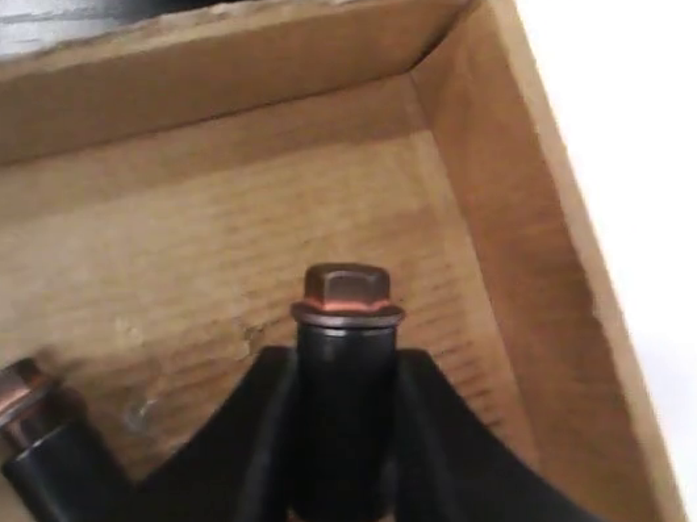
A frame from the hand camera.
<question>Could you check if the spot at (392,314) is closer to the camera than 30 cm?</question>
<answer>Yes</answer>
<question>Along the viewing direction, how far away is the spot at (635,65)? Answer in cm.</question>
<answer>Roughly 20.1 cm</answer>
<question>Report the depth value at the cardboard box near (180,65). Answer in cm.</question>
<answer>Roughly 13.2 cm</answer>
<question>Compare the spot at (510,121) with the spot at (117,45): which one is closer to the camera?</question>
<answer>The spot at (117,45)</answer>
<question>Which of these is closer to the viewer: the spot at (362,467) or the spot at (165,433)?</question>
<answer>The spot at (362,467)</answer>
